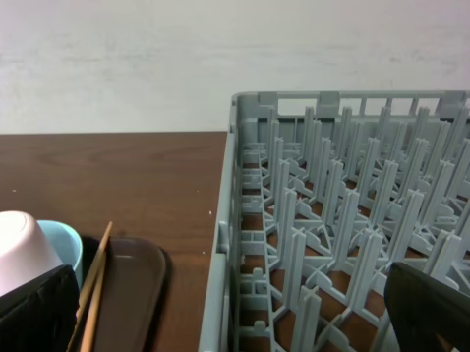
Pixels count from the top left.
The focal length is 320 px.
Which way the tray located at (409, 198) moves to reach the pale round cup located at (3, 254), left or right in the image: left.
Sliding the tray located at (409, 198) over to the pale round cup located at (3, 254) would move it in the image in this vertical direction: down.
